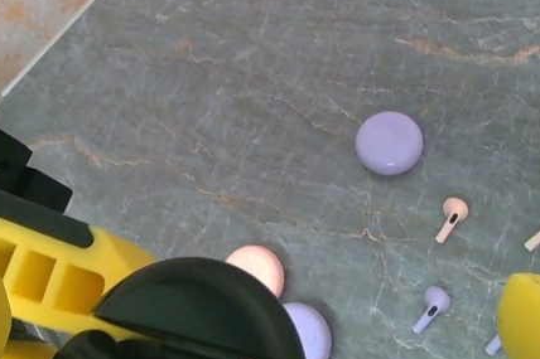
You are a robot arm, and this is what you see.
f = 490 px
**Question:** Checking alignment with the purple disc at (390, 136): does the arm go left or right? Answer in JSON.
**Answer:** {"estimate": "right"}

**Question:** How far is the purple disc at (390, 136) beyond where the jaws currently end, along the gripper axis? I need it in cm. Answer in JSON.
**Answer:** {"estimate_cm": 25.2}

